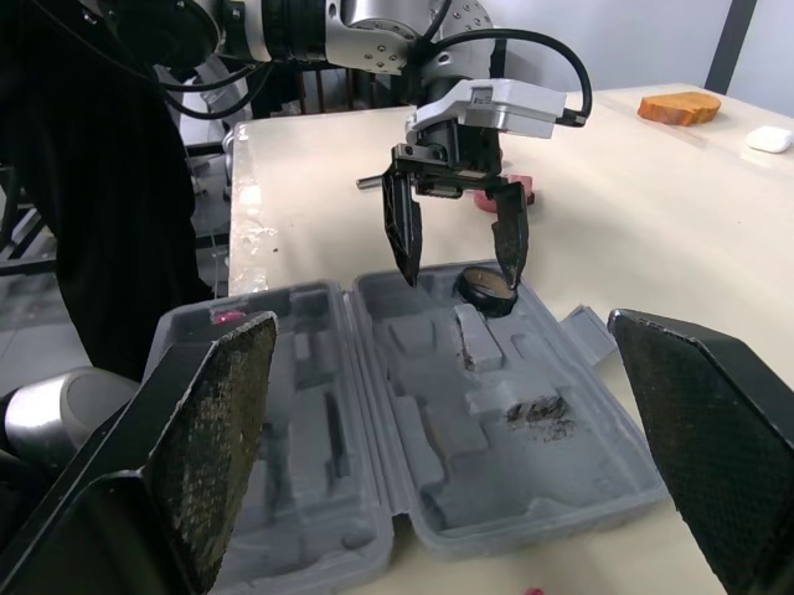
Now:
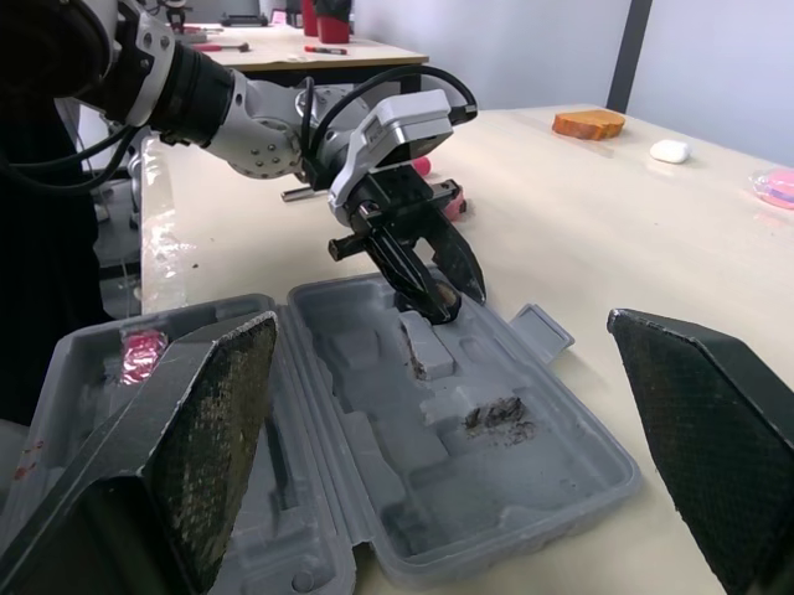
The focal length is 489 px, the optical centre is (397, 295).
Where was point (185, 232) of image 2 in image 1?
[268, 216]
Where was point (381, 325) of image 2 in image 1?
[438, 315]
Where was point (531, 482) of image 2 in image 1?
[564, 477]
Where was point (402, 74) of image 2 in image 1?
moved
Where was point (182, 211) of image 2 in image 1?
[266, 195]
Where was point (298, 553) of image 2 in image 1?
[346, 516]
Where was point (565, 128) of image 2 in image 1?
[651, 113]
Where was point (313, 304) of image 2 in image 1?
[376, 291]
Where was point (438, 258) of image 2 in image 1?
[499, 252]
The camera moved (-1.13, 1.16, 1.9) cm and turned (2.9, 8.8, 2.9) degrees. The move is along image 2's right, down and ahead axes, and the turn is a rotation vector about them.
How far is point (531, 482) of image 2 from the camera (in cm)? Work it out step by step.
Match in image 1: (564, 477)
Lens distortion: small
Corrected for the turn = (564, 477) rotated by (-2.9, -8.8, -2.9) degrees = (495, 491)
Shift in x = 495 - 531 = -36 px
Pixels from centre = 495 - 397 = 98 px
Depth = (focal length * move right - pixels from centre * move ahead) / shift = (489 * (-1.13) - 98 * 1.9) / (-36) = (-552.57 - 186.2) / (-36) = -738.77 / (-36) = 20.5 cm
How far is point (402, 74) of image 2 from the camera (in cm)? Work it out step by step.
Match in image 1: it moved, so can't triangulate
Depth by eye: about 28.9 cm
